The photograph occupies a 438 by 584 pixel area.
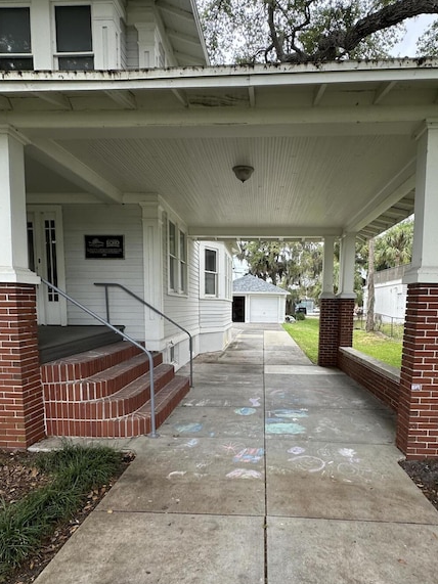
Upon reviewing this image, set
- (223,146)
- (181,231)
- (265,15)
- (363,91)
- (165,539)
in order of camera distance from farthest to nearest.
(265,15), (181,231), (223,146), (363,91), (165,539)

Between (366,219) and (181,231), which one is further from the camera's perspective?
(181,231)

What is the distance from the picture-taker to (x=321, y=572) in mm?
1916

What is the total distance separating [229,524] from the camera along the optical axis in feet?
7.89

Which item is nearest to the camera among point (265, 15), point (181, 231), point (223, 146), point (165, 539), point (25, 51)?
point (165, 539)

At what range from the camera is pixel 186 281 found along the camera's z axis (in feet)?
30.0

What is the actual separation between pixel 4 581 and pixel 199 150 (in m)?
4.40

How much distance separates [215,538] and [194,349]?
27.1ft

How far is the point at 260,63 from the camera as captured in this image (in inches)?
130

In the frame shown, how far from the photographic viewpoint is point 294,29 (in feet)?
33.9

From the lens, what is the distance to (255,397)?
5817 millimetres

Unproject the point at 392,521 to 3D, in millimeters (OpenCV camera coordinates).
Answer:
(1225, 1620, 2386)

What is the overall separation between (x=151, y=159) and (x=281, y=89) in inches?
82.6

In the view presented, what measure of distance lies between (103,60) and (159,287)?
3255 mm

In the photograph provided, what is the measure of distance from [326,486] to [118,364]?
347cm

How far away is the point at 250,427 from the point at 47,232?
186 inches

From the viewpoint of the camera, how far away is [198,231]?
373 inches

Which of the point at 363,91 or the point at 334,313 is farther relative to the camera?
the point at 334,313

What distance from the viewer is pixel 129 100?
3730 millimetres

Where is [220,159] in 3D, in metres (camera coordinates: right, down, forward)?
(0.05, -1.62, 5.05)

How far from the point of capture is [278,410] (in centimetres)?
506

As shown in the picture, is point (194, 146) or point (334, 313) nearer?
point (194, 146)

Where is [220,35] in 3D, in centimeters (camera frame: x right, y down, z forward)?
(12, -680, 1137)
